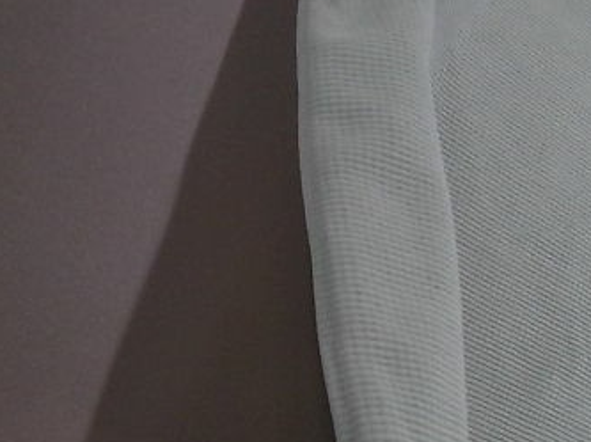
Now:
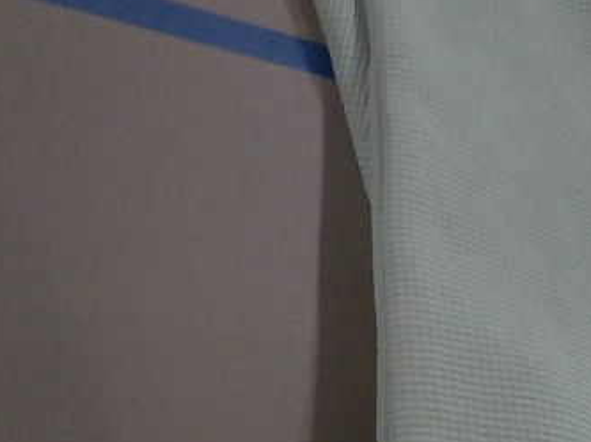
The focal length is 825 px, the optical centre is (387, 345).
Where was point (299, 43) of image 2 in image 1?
out of view
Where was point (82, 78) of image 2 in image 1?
out of view
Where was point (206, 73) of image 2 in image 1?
out of view
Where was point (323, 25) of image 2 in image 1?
out of view
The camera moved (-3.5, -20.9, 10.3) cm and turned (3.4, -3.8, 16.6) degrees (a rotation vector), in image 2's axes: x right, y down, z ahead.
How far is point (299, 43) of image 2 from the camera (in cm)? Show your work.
Match in image 1: out of view, so can't triangulate
Estimated depth ≈ 21.7 cm
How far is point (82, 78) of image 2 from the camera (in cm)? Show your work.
Match in image 1: out of view, so can't triangulate
Estimated depth ≈ 18.9 cm
